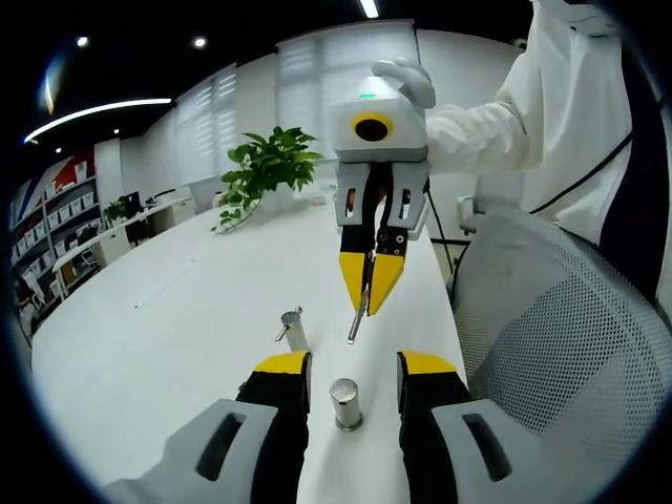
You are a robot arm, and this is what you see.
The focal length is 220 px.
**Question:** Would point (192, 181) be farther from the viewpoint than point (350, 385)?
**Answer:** yes

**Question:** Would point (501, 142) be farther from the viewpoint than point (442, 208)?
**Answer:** no

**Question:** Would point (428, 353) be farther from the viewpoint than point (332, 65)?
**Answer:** no

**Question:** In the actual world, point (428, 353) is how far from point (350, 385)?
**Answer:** 13.3 centimeters

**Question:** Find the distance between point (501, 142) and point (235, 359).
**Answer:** 45.1 centimeters

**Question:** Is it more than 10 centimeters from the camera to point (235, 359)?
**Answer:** yes

